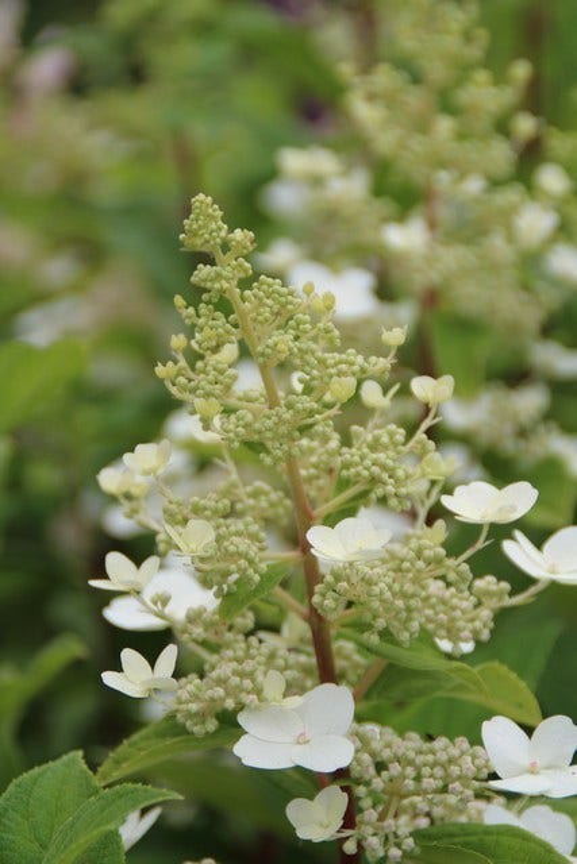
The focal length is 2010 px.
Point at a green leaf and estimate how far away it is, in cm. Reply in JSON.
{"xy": [492, 843], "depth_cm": 45.6}
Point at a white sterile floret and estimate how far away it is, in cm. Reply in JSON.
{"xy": [300, 732], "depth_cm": 46.2}
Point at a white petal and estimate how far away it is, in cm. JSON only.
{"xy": [506, 747], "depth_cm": 46.9}
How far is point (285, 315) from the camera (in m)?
0.471
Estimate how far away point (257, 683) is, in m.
0.466
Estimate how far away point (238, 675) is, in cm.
46.7
